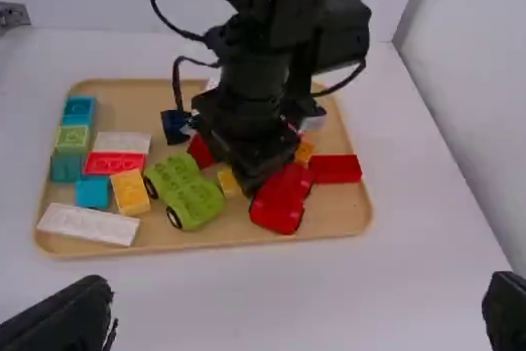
Q: Which way, and how far, should the hand shift sideways to be centered on the studded yellow block at (131, 197)?
A: Left: 7.3 inches
Q: What's the camera's distance to the green car?
A: 17.4 inches
Q: how far forward along the tool axis is the white block at (61, 219) relative to the finger tips
A: 10.6 inches
Q: Would a 8.3 inches advance of the TCP along its approach vector fall short of the studded yellow block at (131, 197)?
A: Yes
